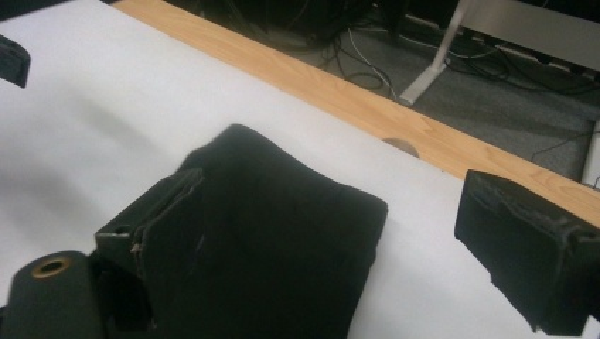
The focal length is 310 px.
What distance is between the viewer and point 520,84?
1.580m

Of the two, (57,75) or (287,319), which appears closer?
(287,319)

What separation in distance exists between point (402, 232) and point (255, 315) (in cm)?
13.2

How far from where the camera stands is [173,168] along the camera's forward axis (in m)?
0.280

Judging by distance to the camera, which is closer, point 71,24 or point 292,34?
point 71,24

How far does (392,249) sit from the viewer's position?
24.1 cm

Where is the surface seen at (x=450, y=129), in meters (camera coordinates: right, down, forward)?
(0.185, -0.049, 0.376)

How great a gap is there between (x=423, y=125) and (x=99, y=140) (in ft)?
1.173

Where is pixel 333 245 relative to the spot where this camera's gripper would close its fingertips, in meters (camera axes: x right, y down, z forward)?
(0.016, 0.049, 0.111)

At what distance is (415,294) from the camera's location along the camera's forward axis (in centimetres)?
21.8

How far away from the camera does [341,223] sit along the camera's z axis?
0.230 m

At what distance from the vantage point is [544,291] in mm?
65

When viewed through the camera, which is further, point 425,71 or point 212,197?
point 425,71

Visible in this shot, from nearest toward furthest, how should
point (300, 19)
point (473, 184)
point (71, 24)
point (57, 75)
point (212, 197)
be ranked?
point (473, 184), point (212, 197), point (57, 75), point (71, 24), point (300, 19)

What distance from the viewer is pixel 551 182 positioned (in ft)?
1.084

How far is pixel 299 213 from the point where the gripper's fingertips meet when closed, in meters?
0.127

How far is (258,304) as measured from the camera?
0.203 m

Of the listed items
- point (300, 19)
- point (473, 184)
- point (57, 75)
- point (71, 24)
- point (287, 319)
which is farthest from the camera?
point (300, 19)

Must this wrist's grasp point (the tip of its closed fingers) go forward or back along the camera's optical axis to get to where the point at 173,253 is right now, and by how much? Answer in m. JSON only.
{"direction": "back", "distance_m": 0.040}

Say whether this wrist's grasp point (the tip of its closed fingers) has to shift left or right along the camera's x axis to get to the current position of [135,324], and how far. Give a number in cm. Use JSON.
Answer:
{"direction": "left", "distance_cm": 4.3}

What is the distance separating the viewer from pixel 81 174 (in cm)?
26.9

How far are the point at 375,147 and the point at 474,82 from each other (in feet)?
5.068

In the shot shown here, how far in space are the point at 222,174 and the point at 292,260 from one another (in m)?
0.096

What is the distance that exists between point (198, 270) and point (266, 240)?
0.051 meters

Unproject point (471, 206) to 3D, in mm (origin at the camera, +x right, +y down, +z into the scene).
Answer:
(48, 11, 85)

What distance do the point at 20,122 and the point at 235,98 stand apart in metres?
0.213

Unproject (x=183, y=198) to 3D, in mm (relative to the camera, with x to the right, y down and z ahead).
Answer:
(-29, 7, 78)
